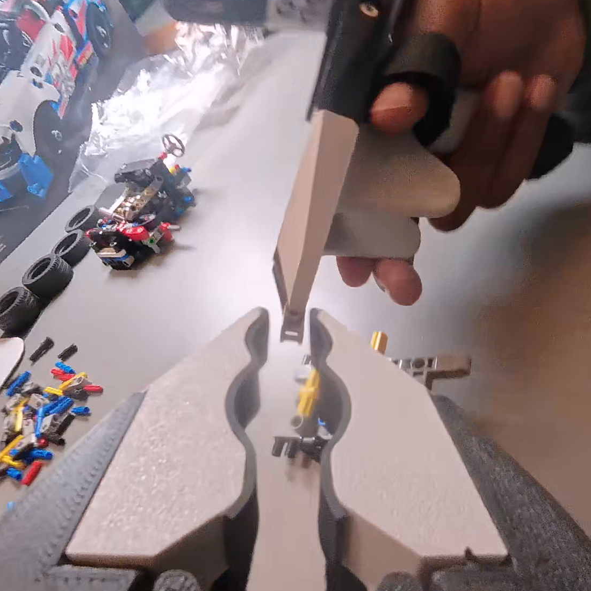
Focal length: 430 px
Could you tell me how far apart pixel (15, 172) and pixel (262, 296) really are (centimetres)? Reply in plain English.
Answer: It comes to 45 centimeters.
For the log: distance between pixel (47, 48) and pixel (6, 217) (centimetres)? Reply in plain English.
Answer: About 21 centimeters, straight-line.
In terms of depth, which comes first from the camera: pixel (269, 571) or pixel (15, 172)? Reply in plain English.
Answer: Pixel (269, 571).
